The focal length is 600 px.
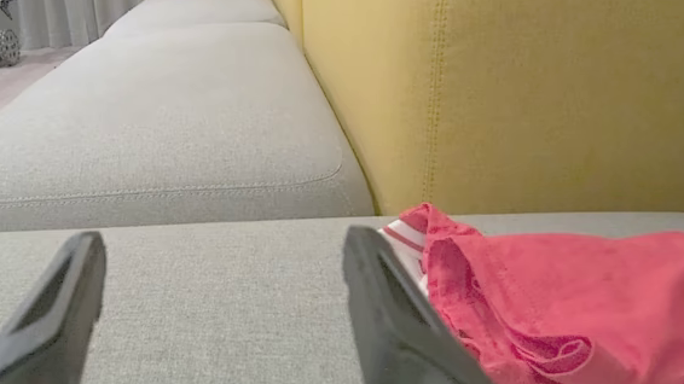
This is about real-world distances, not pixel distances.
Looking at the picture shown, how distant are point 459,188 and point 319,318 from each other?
31.5 cm

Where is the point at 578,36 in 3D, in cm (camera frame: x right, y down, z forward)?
(19.4, -13.1, 55.2)

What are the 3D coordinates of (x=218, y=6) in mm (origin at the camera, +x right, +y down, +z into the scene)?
(-415, -627, 1980)

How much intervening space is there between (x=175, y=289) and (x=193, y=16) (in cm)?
157.3

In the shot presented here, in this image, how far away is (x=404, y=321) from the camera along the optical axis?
0.088m

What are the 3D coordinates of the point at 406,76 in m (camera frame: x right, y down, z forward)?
(0.060, -0.112, 0.604)

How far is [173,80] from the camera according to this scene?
2.953ft

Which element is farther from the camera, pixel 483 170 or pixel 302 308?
pixel 483 170

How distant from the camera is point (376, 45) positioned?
69.6 cm

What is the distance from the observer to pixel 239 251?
1.319 ft

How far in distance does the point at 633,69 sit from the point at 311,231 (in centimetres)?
32.5

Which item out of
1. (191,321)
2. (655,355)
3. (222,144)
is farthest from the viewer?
(222,144)

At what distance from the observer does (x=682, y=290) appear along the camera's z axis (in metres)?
0.291

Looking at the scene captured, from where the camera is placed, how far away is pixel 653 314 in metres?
0.274

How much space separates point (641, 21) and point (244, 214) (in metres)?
0.390

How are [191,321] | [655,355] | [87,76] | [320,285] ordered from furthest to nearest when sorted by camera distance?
[87,76] → [320,285] → [191,321] → [655,355]

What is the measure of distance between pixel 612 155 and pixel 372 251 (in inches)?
21.86

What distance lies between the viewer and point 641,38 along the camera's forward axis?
1.837ft

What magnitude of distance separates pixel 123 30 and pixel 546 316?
157.5 cm

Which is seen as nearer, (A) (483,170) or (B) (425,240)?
(B) (425,240)

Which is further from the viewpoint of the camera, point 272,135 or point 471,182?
point 272,135

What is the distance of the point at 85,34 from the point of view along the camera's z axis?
3.534m

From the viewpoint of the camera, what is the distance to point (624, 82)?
1.884 feet
